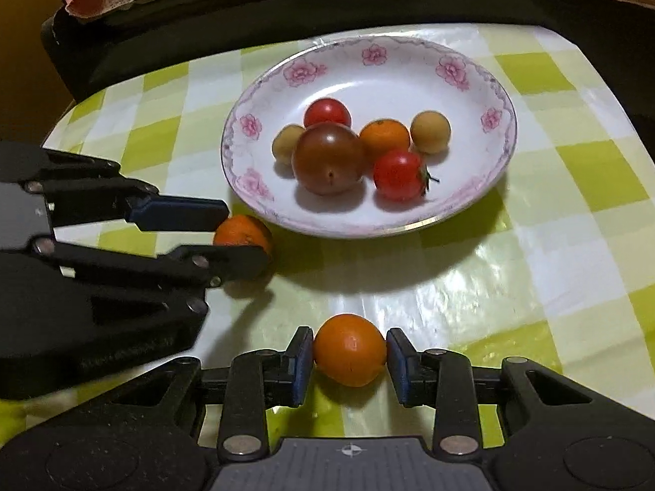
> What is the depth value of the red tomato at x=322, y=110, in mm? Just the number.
213
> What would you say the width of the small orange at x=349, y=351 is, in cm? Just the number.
2.9
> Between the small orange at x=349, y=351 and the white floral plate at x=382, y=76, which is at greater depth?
white floral plate
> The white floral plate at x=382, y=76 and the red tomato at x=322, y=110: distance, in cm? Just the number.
7.5
